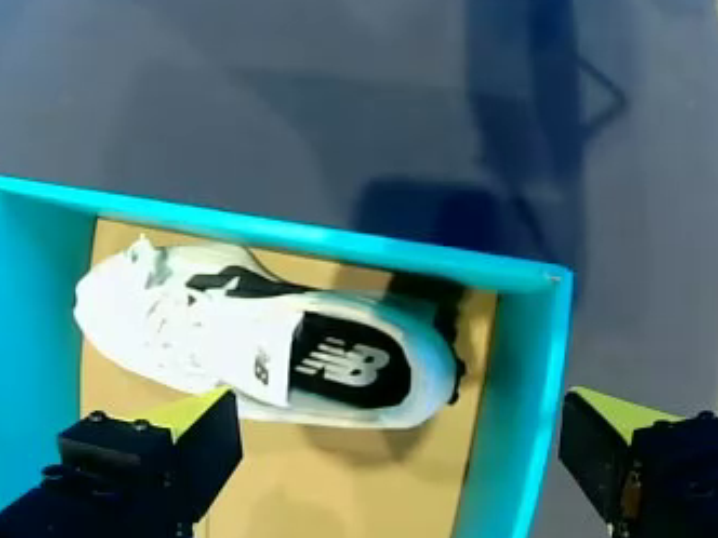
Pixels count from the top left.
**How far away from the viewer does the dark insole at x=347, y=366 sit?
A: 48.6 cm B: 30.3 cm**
B

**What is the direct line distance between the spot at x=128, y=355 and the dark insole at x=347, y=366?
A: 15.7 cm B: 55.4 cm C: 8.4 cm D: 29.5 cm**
A

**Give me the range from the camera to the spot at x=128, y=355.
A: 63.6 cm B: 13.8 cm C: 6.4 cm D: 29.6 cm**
D

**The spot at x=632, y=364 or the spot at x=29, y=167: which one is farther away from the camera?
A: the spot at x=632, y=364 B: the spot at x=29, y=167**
B

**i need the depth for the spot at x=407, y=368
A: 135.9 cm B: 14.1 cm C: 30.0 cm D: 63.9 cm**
C

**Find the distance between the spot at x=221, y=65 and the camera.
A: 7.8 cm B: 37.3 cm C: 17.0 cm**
B

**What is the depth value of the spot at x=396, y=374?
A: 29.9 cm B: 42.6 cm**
A

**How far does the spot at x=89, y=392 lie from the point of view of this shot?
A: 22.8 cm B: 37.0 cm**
B

